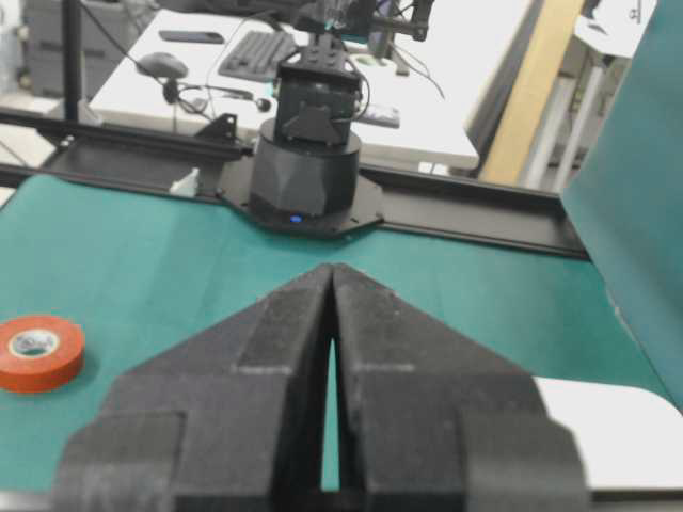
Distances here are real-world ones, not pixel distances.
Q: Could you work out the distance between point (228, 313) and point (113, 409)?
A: 555 mm
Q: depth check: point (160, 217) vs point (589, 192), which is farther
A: point (589, 192)
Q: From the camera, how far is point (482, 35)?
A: 2736 mm
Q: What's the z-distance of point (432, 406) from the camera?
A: 82 mm
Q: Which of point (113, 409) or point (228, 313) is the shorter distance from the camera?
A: point (113, 409)
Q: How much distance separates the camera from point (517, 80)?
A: 2852 mm
